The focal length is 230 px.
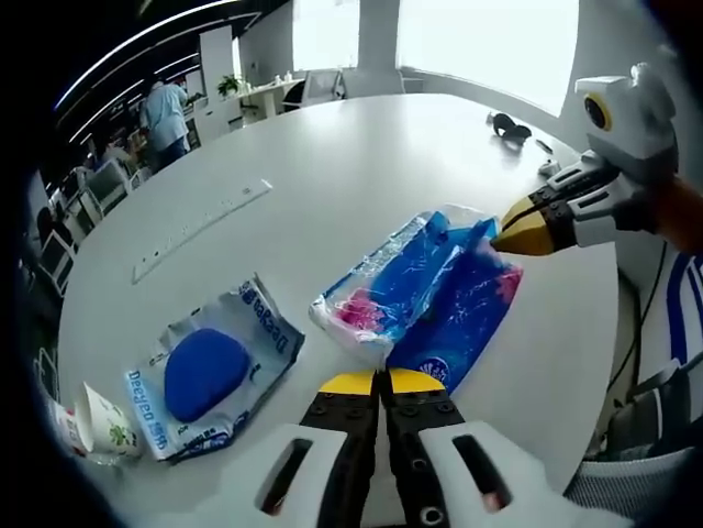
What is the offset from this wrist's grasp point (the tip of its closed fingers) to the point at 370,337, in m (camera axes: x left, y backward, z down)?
(-0.001, 0.000, -0.014)

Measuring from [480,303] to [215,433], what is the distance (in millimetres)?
240

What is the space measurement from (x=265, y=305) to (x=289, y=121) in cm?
72.4

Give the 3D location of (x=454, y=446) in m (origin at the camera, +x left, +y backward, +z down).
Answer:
(-0.022, -0.049, 0.049)

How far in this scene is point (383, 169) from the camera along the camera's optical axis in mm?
390

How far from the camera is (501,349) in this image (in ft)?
0.629

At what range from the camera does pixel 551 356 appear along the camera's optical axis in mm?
181

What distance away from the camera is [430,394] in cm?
8.0

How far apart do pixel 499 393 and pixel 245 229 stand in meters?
0.358

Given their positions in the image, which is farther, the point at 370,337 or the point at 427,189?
the point at 427,189

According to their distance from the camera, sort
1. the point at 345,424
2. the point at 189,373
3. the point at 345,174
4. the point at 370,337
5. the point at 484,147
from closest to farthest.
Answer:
the point at 345,424 < the point at 370,337 < the point at 189,373 < the point at 345,174 < the point at 484,147

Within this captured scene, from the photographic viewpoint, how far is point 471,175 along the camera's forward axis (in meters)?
0.402

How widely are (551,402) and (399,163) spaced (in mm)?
442

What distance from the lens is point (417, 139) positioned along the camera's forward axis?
1.675 feet

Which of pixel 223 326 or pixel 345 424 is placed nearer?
pixel 345 424

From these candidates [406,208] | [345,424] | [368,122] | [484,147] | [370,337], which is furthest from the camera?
[368,122]

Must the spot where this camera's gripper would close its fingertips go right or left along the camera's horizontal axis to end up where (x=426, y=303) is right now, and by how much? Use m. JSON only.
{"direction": "right", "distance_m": 0.035}

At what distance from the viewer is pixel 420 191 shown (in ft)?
1.140

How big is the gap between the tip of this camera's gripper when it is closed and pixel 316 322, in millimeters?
39

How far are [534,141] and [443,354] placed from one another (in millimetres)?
1056

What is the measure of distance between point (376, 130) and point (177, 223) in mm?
523

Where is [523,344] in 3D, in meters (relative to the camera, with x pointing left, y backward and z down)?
(-0.152, -0.193, 0.075)

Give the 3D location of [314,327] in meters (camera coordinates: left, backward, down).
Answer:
(0.055, -0.205, 0.052)

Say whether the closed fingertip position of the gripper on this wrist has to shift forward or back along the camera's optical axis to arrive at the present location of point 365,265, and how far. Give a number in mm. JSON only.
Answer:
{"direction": "forward", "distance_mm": 42}

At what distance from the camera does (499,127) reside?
0.637m

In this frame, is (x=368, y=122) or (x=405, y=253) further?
(x=368, y=122)

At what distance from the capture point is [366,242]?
27.3cm
